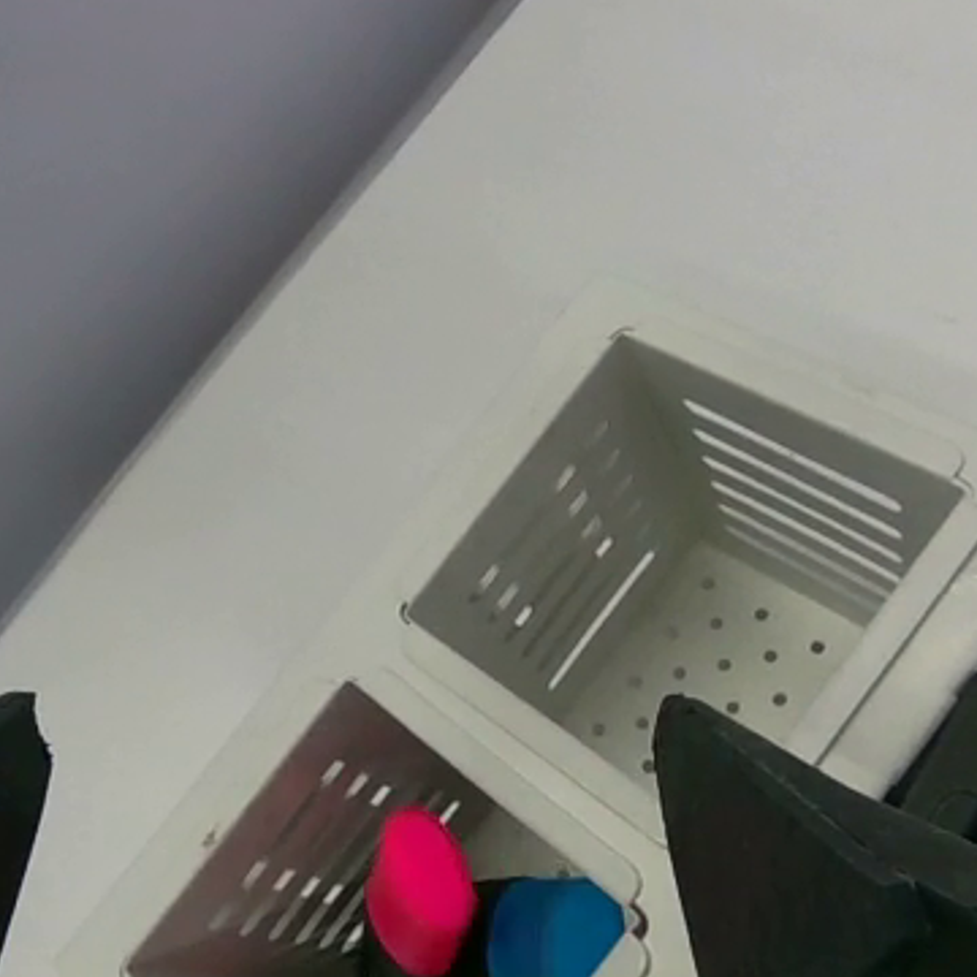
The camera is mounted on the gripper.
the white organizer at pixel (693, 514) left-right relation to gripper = Right.
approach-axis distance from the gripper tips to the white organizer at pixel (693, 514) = 0.12 meters.
